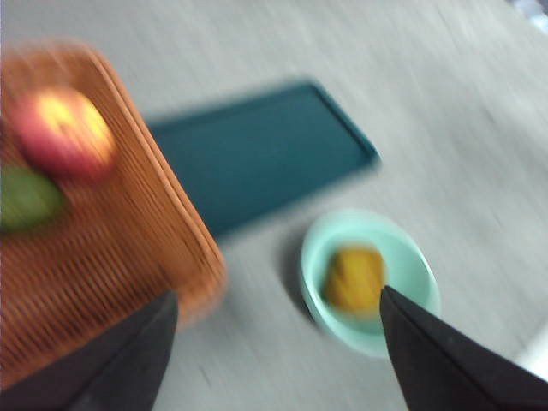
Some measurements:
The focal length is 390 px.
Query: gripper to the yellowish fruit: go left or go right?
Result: That's right.
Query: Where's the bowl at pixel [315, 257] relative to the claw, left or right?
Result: Confirmed: right.
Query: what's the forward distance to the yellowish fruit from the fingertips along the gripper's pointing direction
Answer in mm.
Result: Around 189 mm forward.
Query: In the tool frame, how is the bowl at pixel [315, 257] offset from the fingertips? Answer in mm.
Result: Move 31 mm right, 98 mm down and 212 mm forward.
